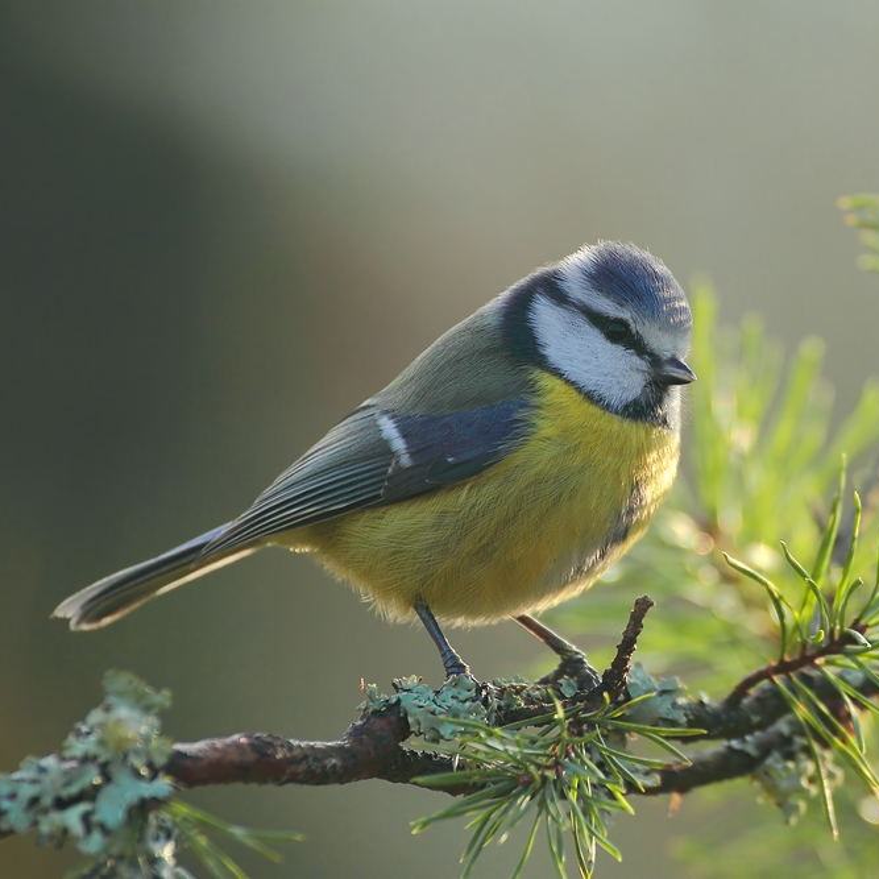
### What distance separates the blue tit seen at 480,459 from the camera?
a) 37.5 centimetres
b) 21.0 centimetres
b

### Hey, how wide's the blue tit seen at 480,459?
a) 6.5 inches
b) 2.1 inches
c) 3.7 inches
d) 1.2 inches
b

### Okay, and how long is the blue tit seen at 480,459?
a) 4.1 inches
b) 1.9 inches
a

